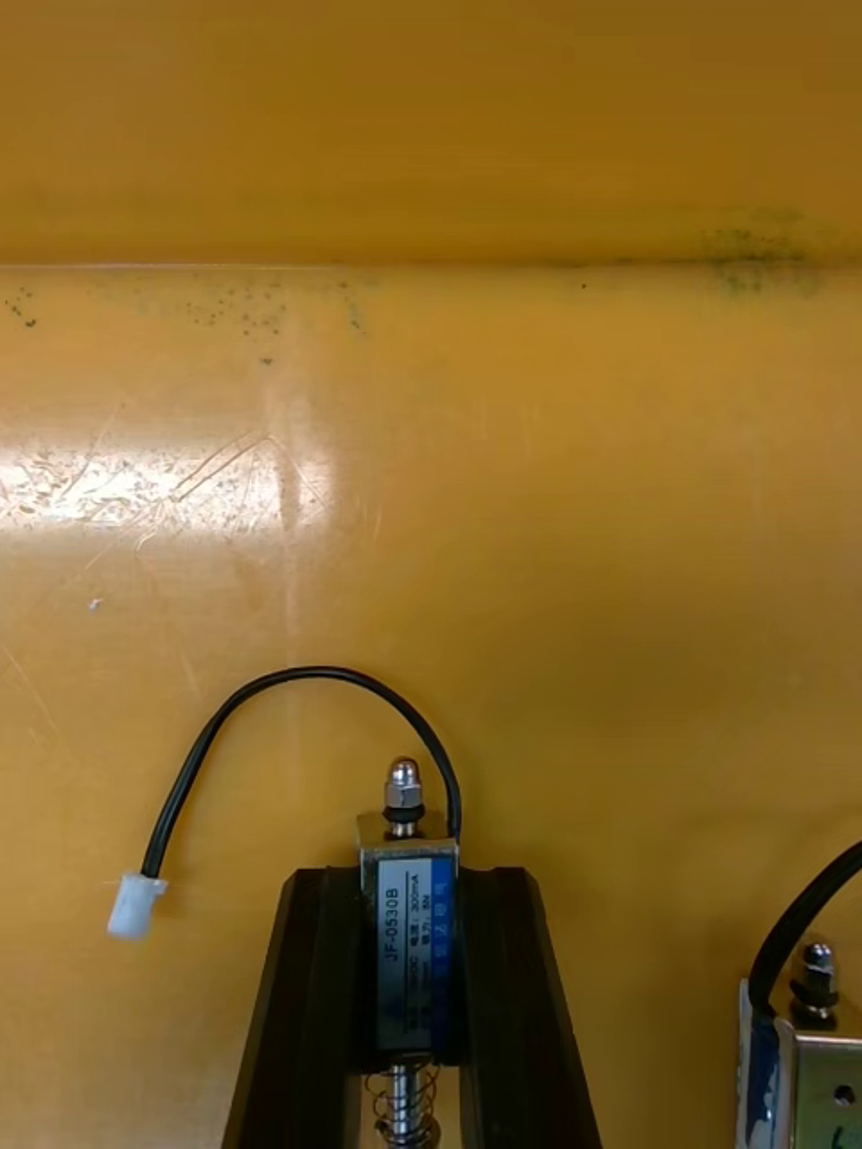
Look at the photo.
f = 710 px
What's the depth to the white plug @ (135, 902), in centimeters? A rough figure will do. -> About 11 cm.
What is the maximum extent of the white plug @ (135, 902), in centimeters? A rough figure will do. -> Approximately 1 cm.
